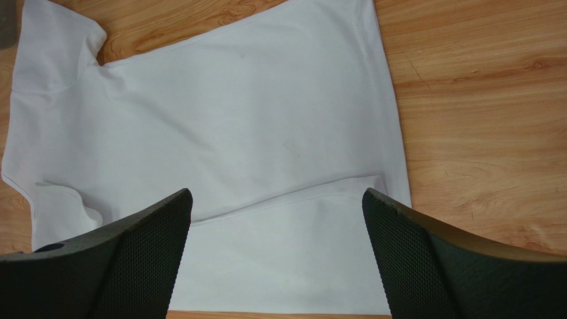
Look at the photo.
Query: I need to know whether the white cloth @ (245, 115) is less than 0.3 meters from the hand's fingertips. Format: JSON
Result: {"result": true}
